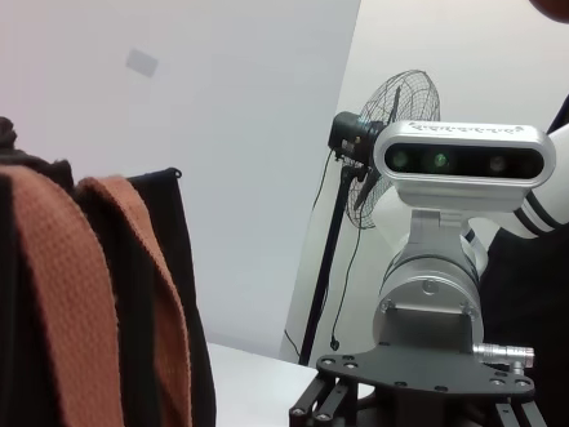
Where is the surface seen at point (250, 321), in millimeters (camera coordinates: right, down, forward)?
(-36, 116, 833)

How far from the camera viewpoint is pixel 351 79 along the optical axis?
212.8 centimetres

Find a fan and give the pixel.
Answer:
(398,109)

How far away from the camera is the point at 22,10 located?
2.664ft

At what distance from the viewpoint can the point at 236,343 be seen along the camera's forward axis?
0.839 metres

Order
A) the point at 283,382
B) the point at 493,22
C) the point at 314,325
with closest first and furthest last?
the point at 283,382
the point at 493,22
the point at 314,325

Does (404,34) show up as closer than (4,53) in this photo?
No

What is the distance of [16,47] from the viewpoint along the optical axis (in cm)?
81.8

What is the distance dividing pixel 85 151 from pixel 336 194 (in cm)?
174.0

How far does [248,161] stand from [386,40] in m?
1.375

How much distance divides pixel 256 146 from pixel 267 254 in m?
0.114

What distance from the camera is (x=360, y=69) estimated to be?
2.117 m

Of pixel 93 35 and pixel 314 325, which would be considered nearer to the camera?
pixel 93 35

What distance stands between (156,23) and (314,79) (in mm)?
167

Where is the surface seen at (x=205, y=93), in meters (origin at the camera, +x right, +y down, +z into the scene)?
(-0.080, -0.121, 0.803)

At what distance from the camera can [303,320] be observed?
2.599 metres

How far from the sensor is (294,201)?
811 millimetres

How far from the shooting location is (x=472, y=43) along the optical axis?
2.045m
